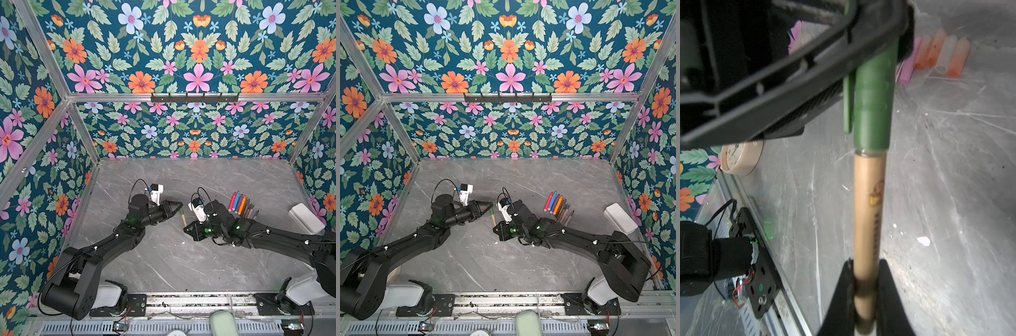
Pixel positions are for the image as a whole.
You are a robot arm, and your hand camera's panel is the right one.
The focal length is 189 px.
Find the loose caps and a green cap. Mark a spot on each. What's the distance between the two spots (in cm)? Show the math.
Loose caps: pixel (943, 57), depth ≈ 22.0 cm
Green cap: pixel (873, 96), depth ≈ 5.9 cm
Difference in the image plane ≈ 13.1 cm
Depth difference = 22.0 - 5.9 = 16.1 cm
Straight-line distance = √(difference in the image plane² + depth difference²) = √(13.1² + 16.1²) = 20.8 cm
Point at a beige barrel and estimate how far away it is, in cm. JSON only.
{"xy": [869, 204], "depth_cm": 6.9}
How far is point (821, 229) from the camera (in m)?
0.285
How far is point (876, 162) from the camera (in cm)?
6.5
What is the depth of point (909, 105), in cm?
24.6
